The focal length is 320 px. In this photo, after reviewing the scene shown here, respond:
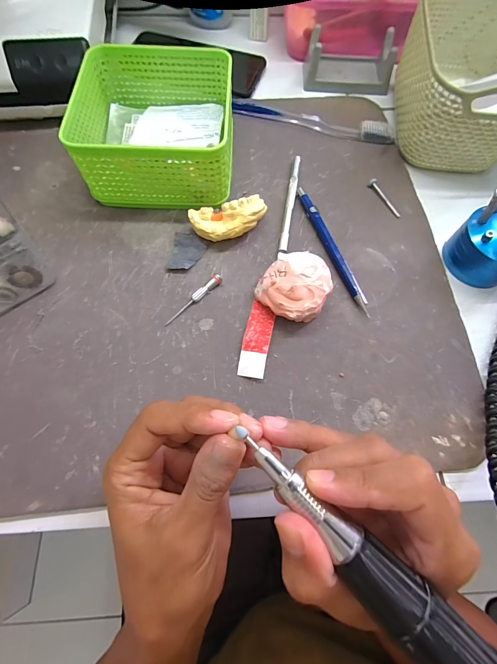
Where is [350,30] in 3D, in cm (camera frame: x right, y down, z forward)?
(12.2, -36.0, 37.7)

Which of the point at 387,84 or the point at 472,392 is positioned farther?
the point at 387,84

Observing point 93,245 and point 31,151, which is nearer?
point 93,245

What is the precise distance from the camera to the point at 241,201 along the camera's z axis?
0.858 feet

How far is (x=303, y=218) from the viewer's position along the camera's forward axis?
295 mm

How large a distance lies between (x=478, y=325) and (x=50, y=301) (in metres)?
0.354

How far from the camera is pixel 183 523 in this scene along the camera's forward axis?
14.5cm

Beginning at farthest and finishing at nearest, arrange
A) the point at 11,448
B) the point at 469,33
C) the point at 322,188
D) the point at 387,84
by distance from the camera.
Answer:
the point at 469,33
the point at 387,84
the point at 322,188
the point at 11,448

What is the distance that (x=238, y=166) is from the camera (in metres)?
0.316

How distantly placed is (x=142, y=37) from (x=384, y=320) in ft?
1.446

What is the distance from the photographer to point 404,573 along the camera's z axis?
12.6cm

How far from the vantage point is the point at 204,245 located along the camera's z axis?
28.0 centimetres

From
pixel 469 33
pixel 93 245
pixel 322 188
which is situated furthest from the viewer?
pixel 469 33

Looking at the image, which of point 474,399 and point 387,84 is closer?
point 474,399

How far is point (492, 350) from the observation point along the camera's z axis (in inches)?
9.92

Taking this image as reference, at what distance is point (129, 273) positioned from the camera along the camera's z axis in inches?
10.59

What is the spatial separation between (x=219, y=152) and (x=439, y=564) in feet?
0.918

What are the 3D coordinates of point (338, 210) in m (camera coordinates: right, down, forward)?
(0.086, -0.115, 0.301)

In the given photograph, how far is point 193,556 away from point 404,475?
10.0cm

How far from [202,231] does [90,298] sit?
4.24 inches

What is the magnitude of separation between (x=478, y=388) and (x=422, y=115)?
0.787 feet

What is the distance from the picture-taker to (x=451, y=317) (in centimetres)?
26.2

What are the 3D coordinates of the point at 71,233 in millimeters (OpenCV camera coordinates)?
(-158, -88, 283)
